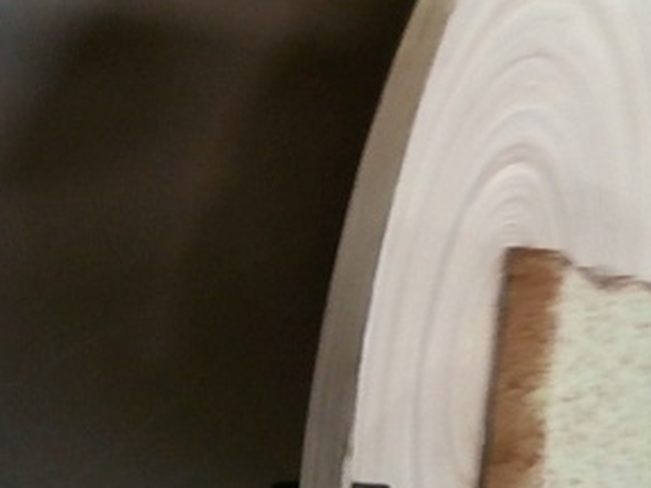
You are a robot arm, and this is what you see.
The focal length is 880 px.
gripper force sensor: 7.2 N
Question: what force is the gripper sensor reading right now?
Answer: the gripper force sensor reads 7.2 N.

Question: Camera-to-toast seen at x=597, y=434 range?
Answer: 27 cm

Question: The point at x=39, y=355 nearer to the lens than the plate seen at x=554, y=138?
Answer: yes

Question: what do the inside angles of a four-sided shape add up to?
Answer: they add up to 360 degrees.

Question: How far from the camera would you say the point at x=545, y=439 is?
Answer: 25 cm

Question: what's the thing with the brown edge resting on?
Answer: it's resting on a pale, curved-edged surface with wood-like grain.

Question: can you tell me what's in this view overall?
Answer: it's a blurry close-up of a pale, round-edged board or plate with wood-like rings on it. a bread-like piece with a brown edge and a pale middle sits on the right, partly cut off by the frame. the left side is just a dark, plain area.

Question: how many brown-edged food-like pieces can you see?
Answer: just one

